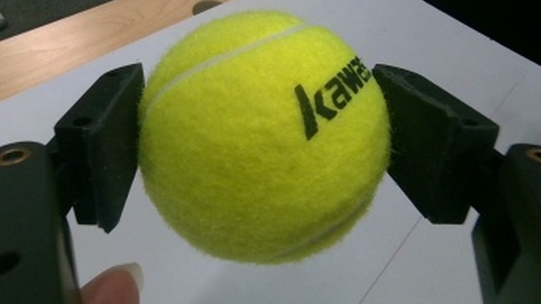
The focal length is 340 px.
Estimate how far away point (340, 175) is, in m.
0.079
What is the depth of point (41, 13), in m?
1.400
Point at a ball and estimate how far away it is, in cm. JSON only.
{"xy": [264, 136], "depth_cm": 7.6}
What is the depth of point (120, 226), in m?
0.233
